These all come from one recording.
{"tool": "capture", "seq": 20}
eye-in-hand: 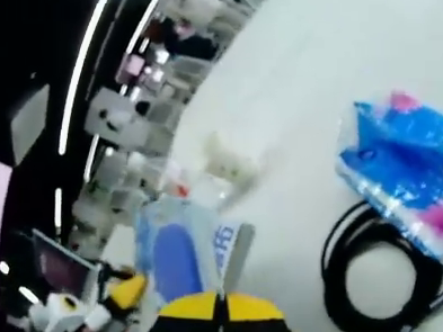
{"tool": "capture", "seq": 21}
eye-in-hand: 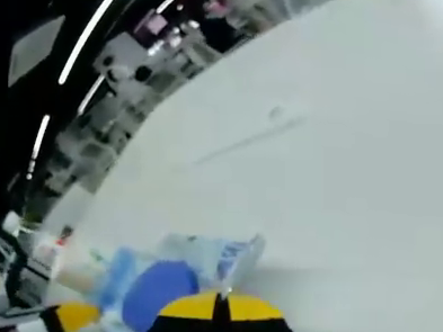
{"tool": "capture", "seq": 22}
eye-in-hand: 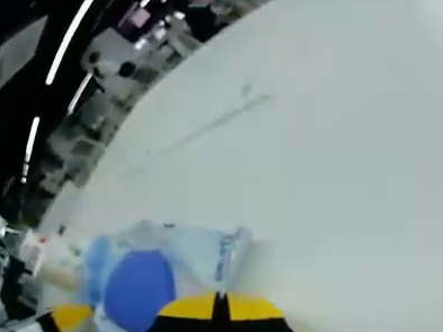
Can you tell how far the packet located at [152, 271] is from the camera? 0.16m
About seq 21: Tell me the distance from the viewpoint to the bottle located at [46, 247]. 0.26m
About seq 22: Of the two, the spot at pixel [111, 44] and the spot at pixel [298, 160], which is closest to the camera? The spot at pixel [298, 160]
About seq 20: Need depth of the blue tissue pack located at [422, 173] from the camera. 0.12m
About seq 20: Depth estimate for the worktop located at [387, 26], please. 0.22m
